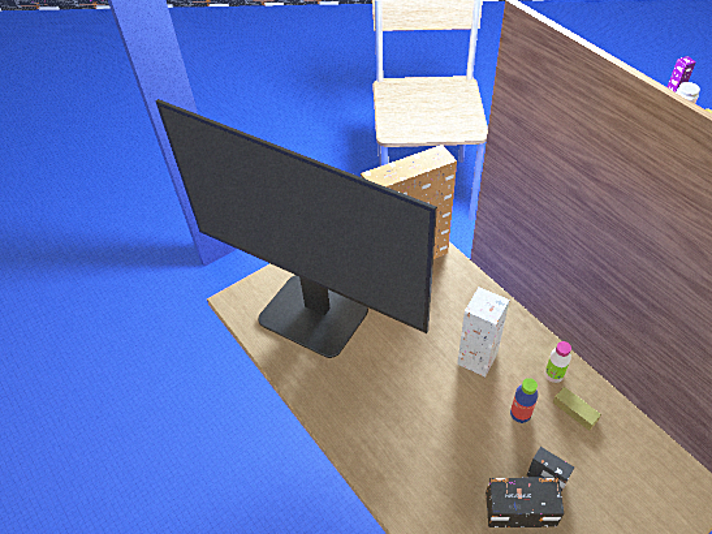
distance from the block near [577, 408] to the box near [523, 503]: 0.27 m
the bottle near [525, 401]–the point at [223, 245] distance: 1.74 m
estimated depth of the box near [523, 503]: 1.19 m
the point at [445, 396] to the point at [467, 330] straight line: 0.17 m
lens-to-block near [577, 408] distance: 1.35 m
